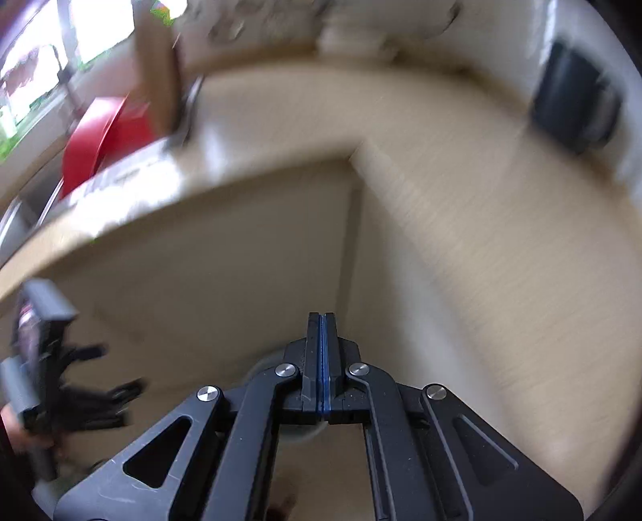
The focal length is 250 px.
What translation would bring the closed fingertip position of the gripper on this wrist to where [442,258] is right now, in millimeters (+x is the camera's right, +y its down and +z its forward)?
(83, -38, 25)

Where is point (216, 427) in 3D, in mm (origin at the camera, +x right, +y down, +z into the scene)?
(-30, 48, 55)

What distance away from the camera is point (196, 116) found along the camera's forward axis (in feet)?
0.94

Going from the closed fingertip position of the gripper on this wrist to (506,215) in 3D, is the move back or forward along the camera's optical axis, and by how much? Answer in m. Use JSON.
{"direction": "forward", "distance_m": 0.032}

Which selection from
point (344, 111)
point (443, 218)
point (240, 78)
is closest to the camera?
point (443, 218)

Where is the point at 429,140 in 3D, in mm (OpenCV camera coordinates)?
(115, -125, 219)

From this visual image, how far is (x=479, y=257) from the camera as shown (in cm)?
14.0

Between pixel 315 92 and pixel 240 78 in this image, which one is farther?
pixel 240 78

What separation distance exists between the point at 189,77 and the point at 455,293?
2.448 feet

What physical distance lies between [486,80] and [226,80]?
68.6 centimetres

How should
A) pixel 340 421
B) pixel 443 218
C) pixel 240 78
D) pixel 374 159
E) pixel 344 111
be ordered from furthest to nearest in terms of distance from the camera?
pixel 240 78 > pixel 344 111 > pixel 374 159 > pixel 443 218 > pixel 340 421

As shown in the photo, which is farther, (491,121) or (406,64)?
(406,64)

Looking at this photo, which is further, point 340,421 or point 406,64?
point 406,64

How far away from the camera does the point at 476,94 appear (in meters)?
0.36

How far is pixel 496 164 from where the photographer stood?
0.20 metres

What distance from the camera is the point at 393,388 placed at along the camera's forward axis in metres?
0.07

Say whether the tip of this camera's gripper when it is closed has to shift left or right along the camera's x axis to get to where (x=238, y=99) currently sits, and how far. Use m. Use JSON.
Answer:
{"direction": "left", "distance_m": 0.122}

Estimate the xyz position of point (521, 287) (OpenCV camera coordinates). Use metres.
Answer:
(0.137, 0.018, 0.126)

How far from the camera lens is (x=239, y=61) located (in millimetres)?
488

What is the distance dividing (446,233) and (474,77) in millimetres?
714

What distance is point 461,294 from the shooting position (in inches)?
5.55

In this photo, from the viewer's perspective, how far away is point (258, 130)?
23.8 cm

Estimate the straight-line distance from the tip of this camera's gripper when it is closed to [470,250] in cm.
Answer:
10.9

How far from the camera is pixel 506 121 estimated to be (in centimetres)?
29.0

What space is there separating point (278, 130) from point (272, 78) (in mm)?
235

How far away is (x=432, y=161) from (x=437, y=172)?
17 millimetres

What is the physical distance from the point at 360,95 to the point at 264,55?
0.45 meters
